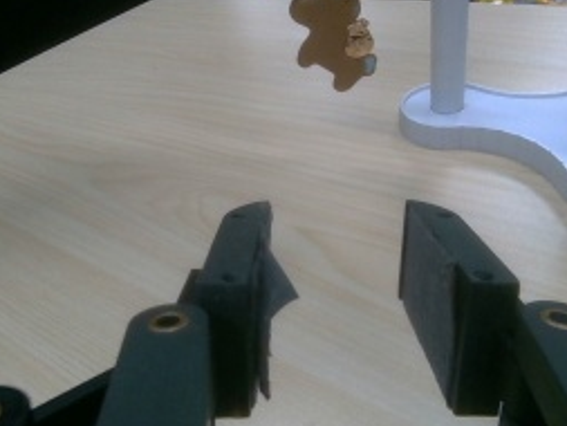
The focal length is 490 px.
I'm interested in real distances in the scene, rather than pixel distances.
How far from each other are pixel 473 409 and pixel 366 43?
0.708ft

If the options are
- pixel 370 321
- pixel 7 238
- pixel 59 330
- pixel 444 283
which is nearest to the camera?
pixel 444 283

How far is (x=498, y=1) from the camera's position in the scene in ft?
6.769

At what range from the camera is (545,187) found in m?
0.246

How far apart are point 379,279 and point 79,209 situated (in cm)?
19.7

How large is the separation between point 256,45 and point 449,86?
24.3cm

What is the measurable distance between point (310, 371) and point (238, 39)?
0.389m

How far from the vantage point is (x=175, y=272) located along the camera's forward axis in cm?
25.0

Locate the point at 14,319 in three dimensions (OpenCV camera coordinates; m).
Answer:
(-0.134, 0.053, 0.245)

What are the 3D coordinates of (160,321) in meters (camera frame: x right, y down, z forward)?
(-0.018, 0.016, 0.070)

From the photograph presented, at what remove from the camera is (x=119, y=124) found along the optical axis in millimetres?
393

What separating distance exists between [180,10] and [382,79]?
34.8cm

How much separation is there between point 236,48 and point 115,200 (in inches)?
9.16

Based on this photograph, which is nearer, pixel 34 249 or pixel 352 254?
pixel 352 254

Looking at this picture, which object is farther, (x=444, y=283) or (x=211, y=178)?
(x=211, y=178)

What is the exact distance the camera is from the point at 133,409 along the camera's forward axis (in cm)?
5.4

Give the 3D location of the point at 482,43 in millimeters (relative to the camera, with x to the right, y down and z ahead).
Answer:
(161, -137, 387)

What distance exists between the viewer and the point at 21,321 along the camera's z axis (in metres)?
0.244

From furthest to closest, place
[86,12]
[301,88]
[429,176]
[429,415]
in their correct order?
[86,12]
[301,88]
[429,176]
[429,415]

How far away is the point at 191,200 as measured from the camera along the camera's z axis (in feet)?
0.968

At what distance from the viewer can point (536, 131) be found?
260 millimetres

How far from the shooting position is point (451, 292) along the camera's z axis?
0.077 m

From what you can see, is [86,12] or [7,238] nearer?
[7,238]
